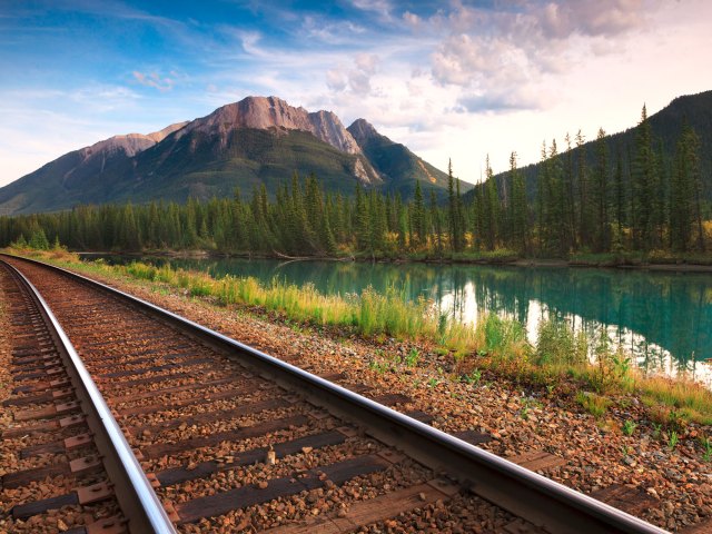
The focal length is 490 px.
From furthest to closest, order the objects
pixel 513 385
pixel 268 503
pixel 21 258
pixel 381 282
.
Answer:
pixel 21 258
pixel 381 282
pixel 513 385
pixel 268 503

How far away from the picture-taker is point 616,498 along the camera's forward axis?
9.96 feet

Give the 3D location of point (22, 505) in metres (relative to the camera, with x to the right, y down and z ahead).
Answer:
(-2.03, 1.45, 2.98)

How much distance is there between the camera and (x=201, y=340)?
7.88 metres

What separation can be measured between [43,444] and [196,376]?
201 centimetres

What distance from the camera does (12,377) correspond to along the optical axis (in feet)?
20.4

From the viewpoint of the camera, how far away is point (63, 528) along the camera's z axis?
272cm

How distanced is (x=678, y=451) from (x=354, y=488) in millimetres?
3698

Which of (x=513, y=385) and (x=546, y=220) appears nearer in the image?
(x=513, y=385)

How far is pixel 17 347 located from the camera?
8141 mm

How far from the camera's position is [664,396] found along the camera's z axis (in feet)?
23.0

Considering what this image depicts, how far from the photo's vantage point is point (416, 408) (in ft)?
15.6

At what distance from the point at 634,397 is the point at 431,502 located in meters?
5.23

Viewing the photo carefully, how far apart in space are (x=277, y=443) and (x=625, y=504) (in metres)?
2.39

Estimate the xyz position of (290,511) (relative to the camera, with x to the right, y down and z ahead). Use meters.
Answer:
(-0.38, 1.41, 2.84)

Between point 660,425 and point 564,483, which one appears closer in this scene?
point 564,483

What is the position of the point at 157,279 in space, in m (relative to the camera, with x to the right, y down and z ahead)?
(-10.09, 0.65, 24.91)

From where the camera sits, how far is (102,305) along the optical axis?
42.1 ft

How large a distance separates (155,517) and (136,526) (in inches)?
10.5

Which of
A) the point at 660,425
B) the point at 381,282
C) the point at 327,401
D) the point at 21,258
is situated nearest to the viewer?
the point at 327,401

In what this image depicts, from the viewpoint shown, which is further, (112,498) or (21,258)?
(21,258)

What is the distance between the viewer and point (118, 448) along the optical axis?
3.37m

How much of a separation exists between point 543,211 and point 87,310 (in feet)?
236
